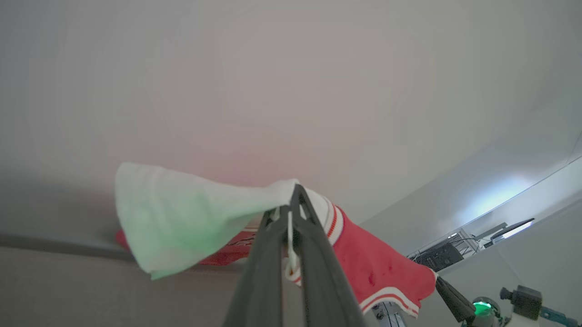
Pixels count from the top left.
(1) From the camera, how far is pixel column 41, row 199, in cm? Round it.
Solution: 28 cm
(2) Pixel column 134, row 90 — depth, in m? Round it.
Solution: 0.23 m
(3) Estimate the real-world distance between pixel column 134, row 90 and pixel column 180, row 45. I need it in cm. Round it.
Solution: 7 cm
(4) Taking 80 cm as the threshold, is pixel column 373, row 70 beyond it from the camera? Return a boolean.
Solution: false
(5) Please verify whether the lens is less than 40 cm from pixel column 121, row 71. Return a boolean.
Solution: true
